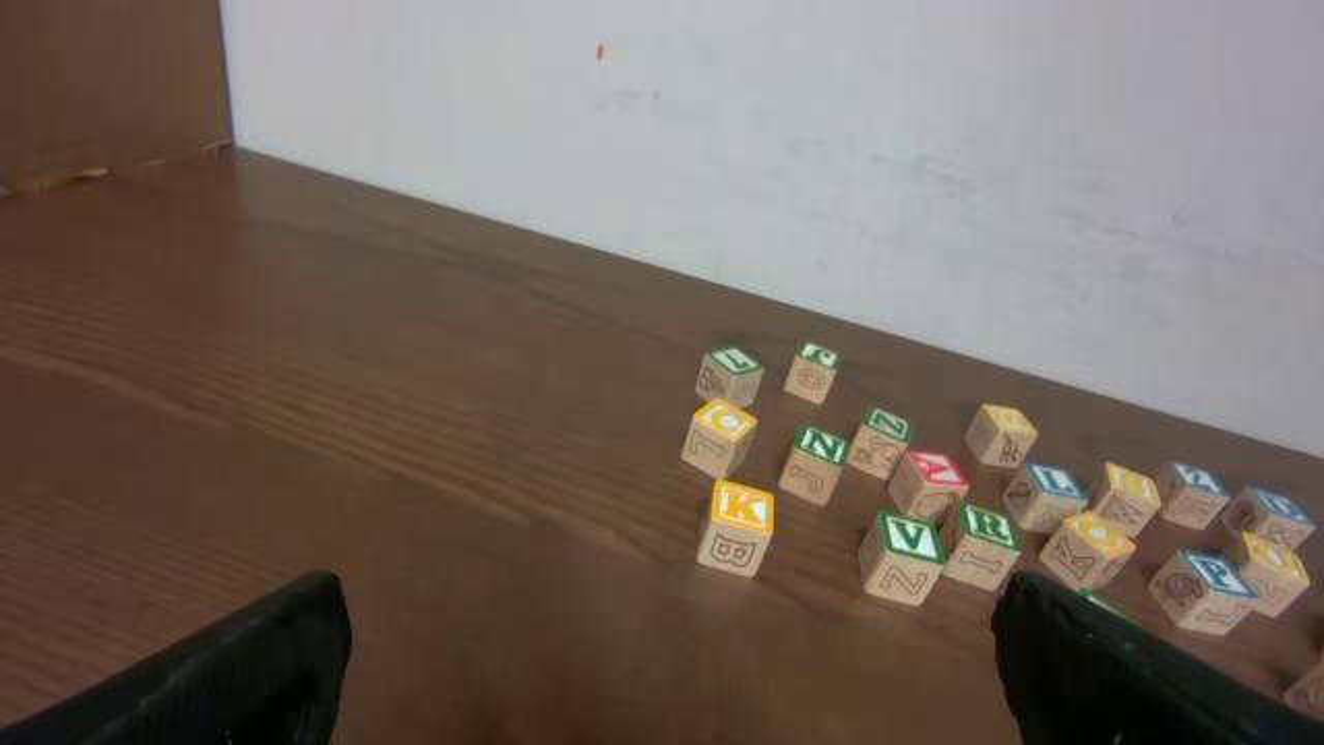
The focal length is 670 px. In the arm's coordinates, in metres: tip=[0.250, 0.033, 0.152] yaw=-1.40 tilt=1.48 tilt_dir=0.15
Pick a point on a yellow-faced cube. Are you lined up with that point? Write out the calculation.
Yellow-faced cube: pixel (1087, 551)
Spot straight below the gripper: below the image
Error right in the image ≈ 0.267 m
Error up in the image ≈ 0.194 m
Image right, in the arm's axes = (cos(yaw), sin(yaw)) = (cos(-1.40), sin(-1.40)) = (0.170, -0.985)
Image up, in the arm's axes = (-sin(yaw), cos(yaw)) = (0.985, 0.170)
Move = error right · image right + error up · image up = 0.267 · (0.170, -0.985) + 0.194 · (0.985, 0.170) = (0.236, -0.230) m
Target = tip + move = (0.250, 0.033) + (0.236, -0.230) = (0.486, -0.197) m
Distance to move = √(0.236² + (-0.230)²) = 0.330 m
Lined up (within 0.02 m)? 0.330 ≥ 0.02, so no
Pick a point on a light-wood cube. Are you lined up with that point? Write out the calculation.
Light-wood cube: pixel (903, 557)
Spot straight below the gripper: below the image
Error right in the image ≈ 0.148 m
Error up in the image ≈ 0.163 m
Image right, in the arm's axes = (cos(yaw), sin(yaw)) = (cos(-1.40), sin(-1.40)) = (0.170, -0.985)
Image up, in the arm's axes = (-sin(yaw), cos(yaw)) = (0.985, 0.170)
Move = error right · image right + error up · image up = 0.148 · (0.170, -0.985) + 0.163 · (0.985, 0.170) = (0.186, -0.118) m
Target = tip + move = (0.250, 0.033) + (0.186, -0.118) = (0.436, -0.085) m
Distance to move = √(0.186² + (-0.118)²) = 0.220 m
Lined up (within 0.02 m)? 0.220 ≥ 0.02, so no
